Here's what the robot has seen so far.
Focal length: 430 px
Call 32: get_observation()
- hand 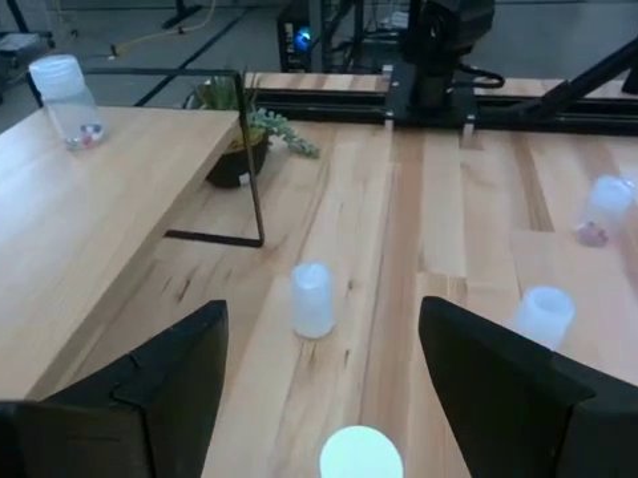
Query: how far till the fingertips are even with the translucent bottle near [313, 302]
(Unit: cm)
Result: 20.1 cm
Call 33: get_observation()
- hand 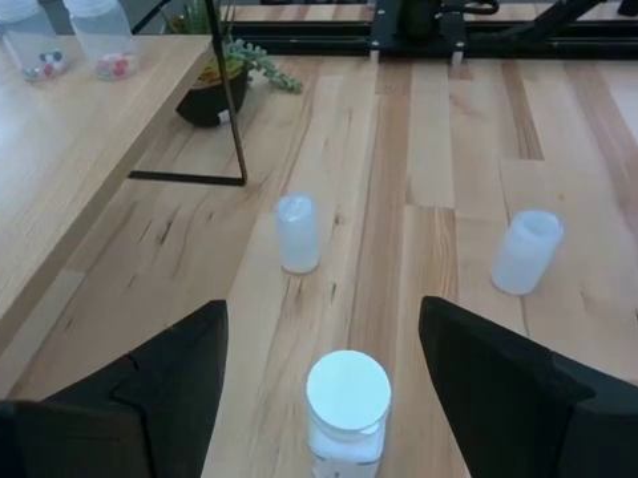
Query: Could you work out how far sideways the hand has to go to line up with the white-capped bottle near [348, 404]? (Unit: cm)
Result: Right 2.0 cm
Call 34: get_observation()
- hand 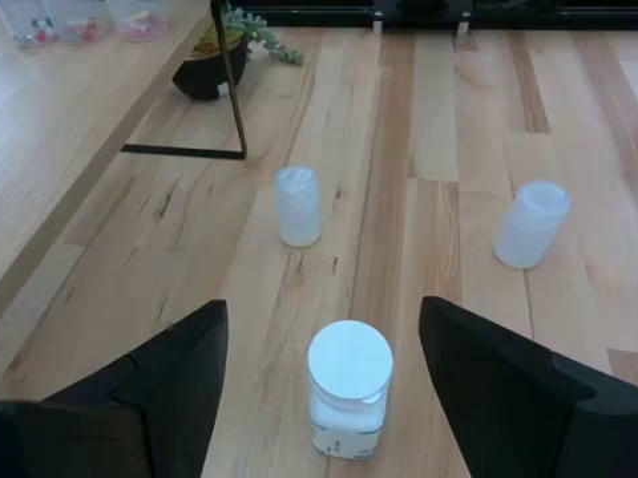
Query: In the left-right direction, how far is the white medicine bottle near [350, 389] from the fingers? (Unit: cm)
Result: Right 1.9 cm
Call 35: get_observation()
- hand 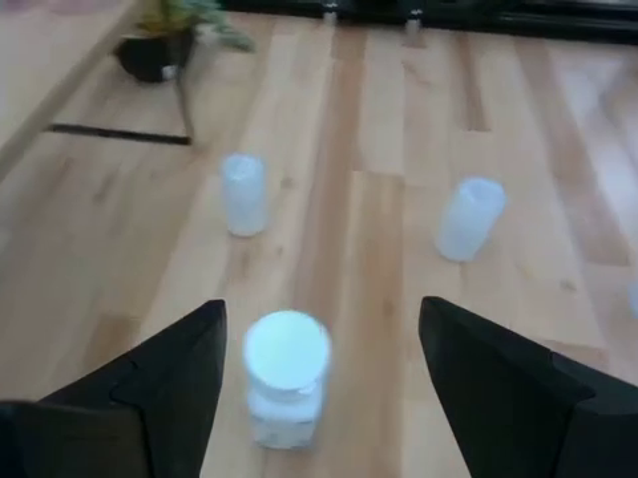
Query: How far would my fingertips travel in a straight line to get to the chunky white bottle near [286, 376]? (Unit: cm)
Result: 8.9 cm
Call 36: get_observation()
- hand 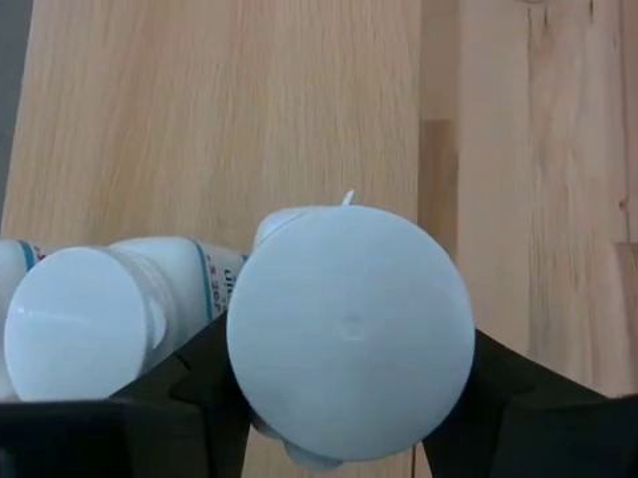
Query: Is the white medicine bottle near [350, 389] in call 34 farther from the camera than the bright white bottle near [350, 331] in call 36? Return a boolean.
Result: True
